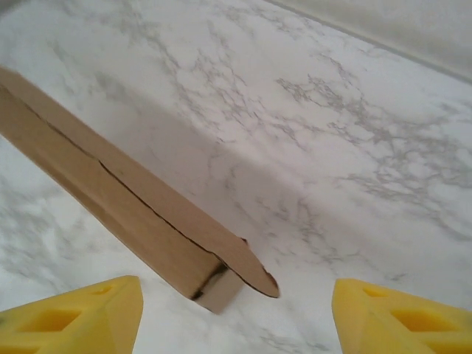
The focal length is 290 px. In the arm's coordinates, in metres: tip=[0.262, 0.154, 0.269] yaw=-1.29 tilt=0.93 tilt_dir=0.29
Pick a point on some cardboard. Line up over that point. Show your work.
Cardboard: at (197, 256)
Where the gripper would land: (241, 324)
Gap right in the picture ≈ -0.028 m
Gap up in the picture ≈ 0.033 m
Picture right, in the arm's axes = (cos(yaw), sin(yaw)) = (cos(-1.29), sin(-1.29)) = (0.277, -0.961)
Picture up, in the arm's axes = (-sin(yaw), cos(yaw)) = (0.961, 0.277)
Move = gap right × picture right + gap up × picture up = -0.028 × (0.277, -0.961) + 0.033 × (0.961, 0.277) = (0.024, 0.036) m
Target = tip + move = (0.262, 0.154) + (0.024, 0.036) = (0.286, 0.190) m
Length of the move = √(0.024² + 0.036²) = 0.043 m
Already lined up (within 0.02 m)? 0.043 ≥ 0.02, so no
